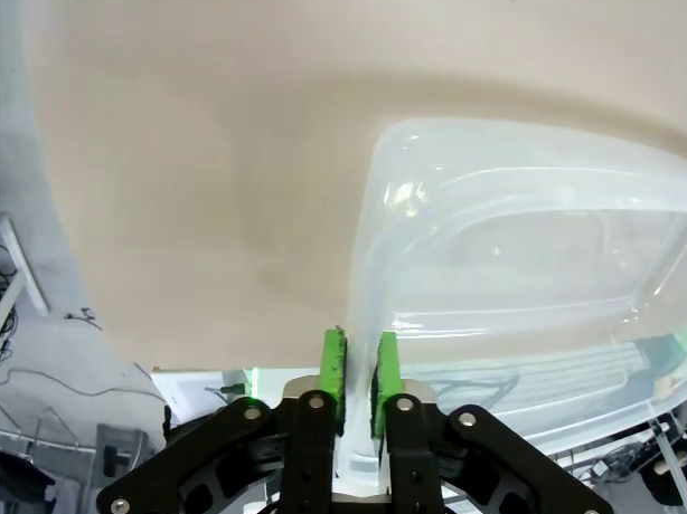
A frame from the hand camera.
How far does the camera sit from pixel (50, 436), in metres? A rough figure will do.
2.12
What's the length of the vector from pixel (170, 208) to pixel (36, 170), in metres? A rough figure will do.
1.25
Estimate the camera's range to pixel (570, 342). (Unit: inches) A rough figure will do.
12
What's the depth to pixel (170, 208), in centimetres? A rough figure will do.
20
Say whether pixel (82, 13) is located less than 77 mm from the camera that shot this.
No
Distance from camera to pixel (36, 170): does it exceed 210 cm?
No
